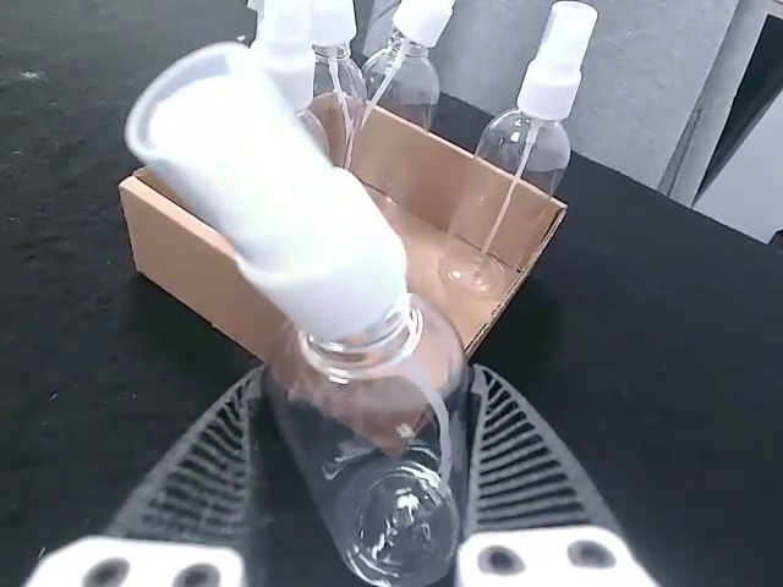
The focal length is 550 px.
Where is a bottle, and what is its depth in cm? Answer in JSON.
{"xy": [523, 143], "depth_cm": 24.2}
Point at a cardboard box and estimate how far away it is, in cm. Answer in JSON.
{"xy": [406, 164], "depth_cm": 30.2}
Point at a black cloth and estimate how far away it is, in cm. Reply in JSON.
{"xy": [640, 333], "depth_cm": 29.4}
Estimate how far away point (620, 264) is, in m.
0.33
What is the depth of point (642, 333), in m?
0.29
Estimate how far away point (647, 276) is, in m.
0.33
